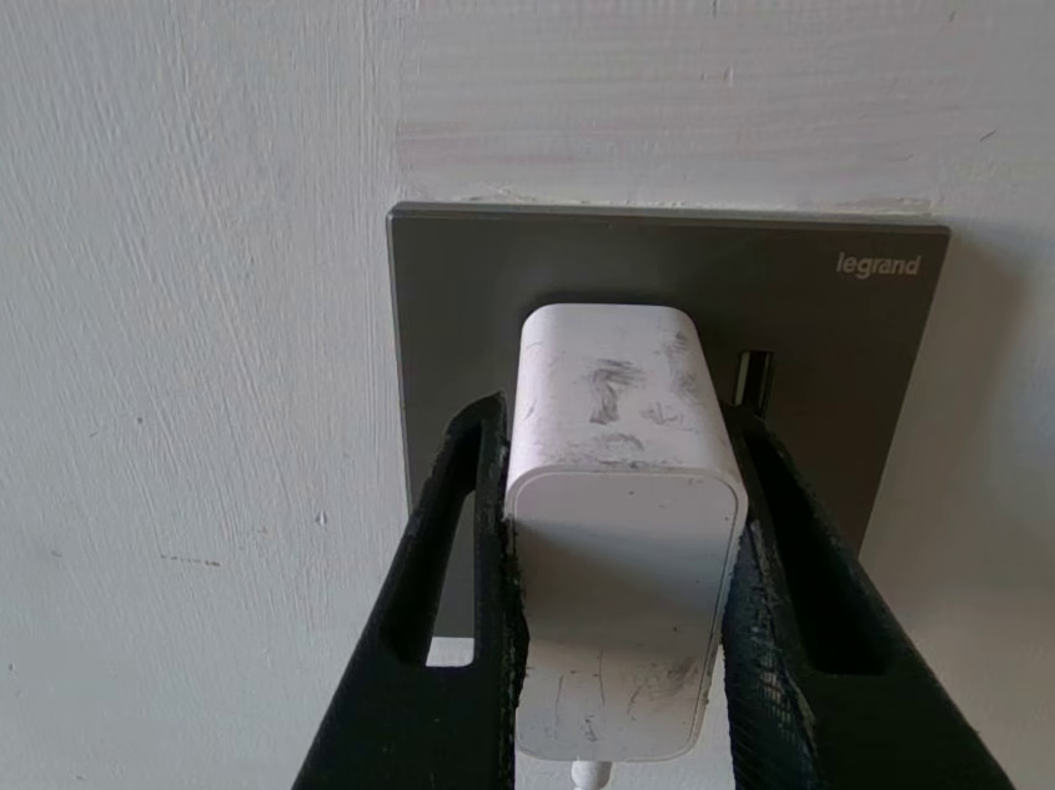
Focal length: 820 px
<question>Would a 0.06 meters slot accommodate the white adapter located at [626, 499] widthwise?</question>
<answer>yes</answer>
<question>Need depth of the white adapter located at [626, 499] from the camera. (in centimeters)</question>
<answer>I'd estimate 10.0 centimeters.</answer>
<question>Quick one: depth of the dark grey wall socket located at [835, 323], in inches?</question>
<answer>Somewhere near 5.3 inches.</answer>
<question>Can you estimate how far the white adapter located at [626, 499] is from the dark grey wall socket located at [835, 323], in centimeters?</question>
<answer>Approximately 5.8 centimeters.</answer>
